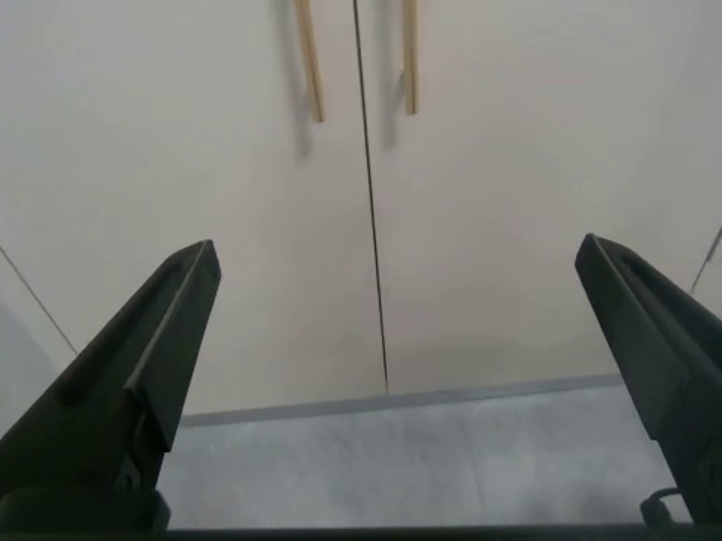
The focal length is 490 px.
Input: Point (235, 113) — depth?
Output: Approximately 42.5 cm.
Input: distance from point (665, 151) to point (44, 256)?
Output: approx 64.9 cm
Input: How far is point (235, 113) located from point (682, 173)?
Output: My estimate is 45.4 cm.
